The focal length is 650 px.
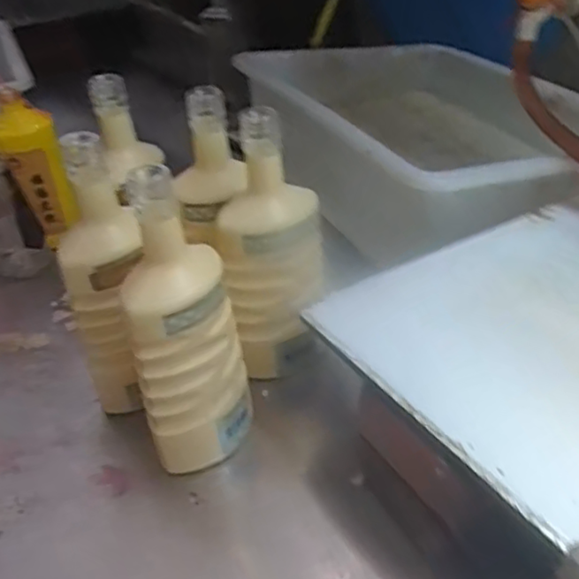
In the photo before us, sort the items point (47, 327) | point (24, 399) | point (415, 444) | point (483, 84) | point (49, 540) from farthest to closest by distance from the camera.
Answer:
point (483, 84) → point (47, 327) → point (24, 399) → point (49, 540) → point (415, 444)

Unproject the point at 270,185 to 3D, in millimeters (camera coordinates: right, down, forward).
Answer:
(-17, -90, 563)

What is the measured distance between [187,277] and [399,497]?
0.746 ft

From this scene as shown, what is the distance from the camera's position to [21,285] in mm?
775

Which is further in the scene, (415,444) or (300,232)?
(300,232)

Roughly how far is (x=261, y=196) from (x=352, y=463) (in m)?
0.241

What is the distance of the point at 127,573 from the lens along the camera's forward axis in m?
0.477

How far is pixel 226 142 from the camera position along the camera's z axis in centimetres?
60.5

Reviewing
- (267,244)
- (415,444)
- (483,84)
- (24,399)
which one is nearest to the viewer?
(415,444)

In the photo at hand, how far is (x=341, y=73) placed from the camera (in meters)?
0.942

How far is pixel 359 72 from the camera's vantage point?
95.3 cm

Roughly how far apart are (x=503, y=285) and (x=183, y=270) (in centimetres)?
27.4

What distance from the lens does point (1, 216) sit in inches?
30.11

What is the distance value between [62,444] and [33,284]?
25.9cm

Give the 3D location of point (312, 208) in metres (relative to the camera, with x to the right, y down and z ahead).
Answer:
(0.021, -0.074, 0.590)

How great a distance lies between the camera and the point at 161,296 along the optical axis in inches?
17.95

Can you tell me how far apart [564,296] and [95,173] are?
0.390 metres

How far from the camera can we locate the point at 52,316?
2.375 ft

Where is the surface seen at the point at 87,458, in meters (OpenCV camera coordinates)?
(-0.178, 0.148, 0.569)

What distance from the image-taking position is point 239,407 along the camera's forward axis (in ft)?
1.810

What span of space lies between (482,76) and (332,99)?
265 mm

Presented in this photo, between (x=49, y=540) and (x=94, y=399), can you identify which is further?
(x=94, y=399)

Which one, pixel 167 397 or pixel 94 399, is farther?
pixel 94 399
